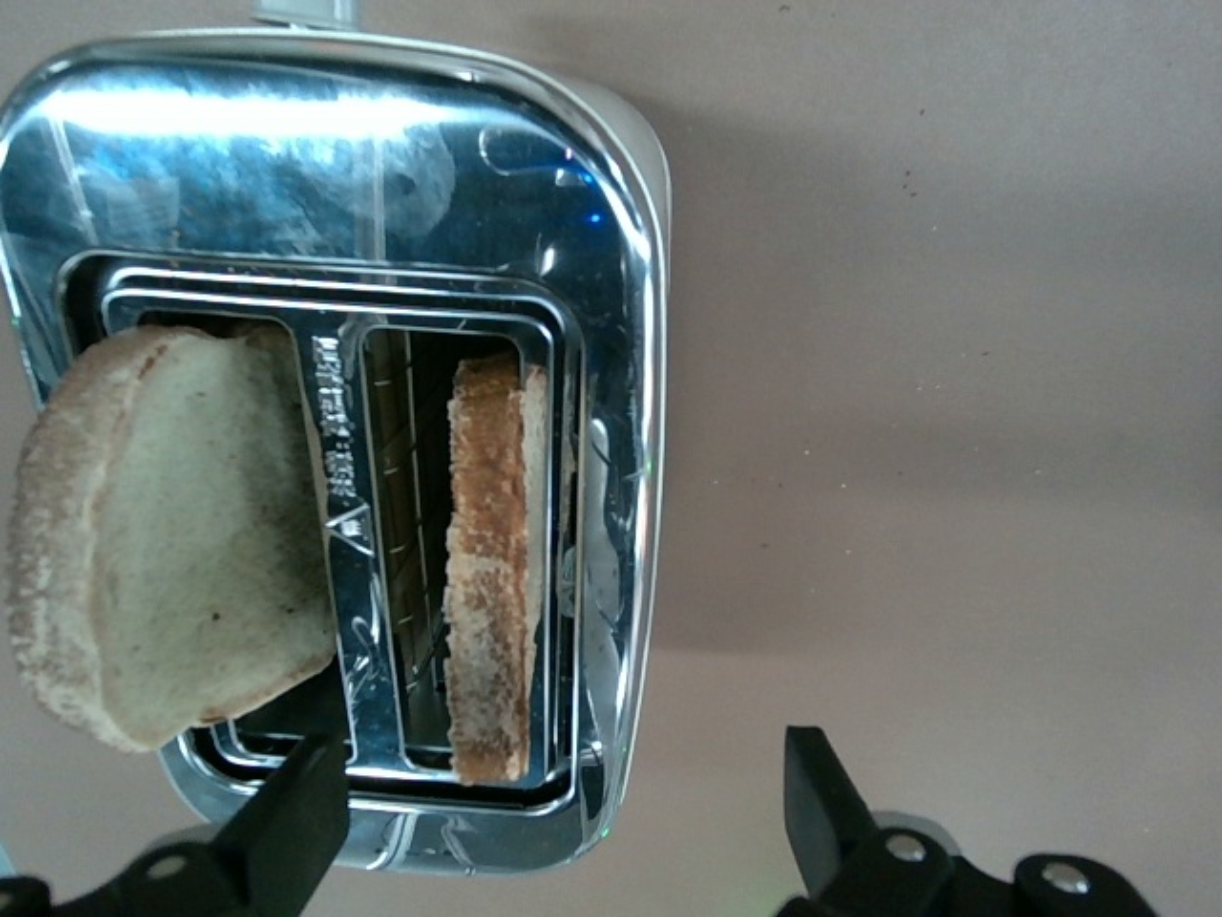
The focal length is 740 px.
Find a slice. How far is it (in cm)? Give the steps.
Location: (172, 606)
Opposite edges: (130, 332), (186, 727)
Apparent size = sqrt((186 - 130)^2 + (727 - 332)^2) = 399 px
True size: about 9.2 cm
Depth = focal length * true size / apparent size = 740 * 9.2 / 399 = 17.1 cm
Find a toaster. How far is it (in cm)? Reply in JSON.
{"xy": [422, 205], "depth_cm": 14.8}
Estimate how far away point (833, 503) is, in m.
0.38
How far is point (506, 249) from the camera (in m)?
0.15
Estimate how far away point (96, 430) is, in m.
0.14
